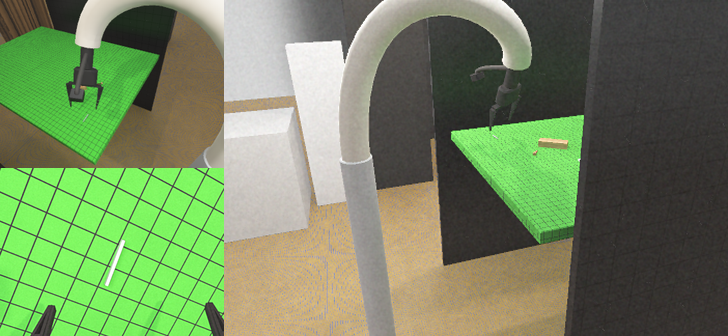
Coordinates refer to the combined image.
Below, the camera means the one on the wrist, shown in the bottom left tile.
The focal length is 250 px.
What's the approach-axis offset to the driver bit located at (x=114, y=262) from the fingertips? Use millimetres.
About 43 millimetres.
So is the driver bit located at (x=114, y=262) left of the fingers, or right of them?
Left.
